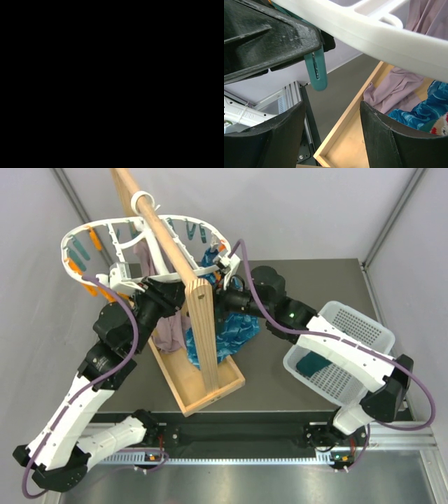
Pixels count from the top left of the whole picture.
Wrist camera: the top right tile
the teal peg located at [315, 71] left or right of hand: left
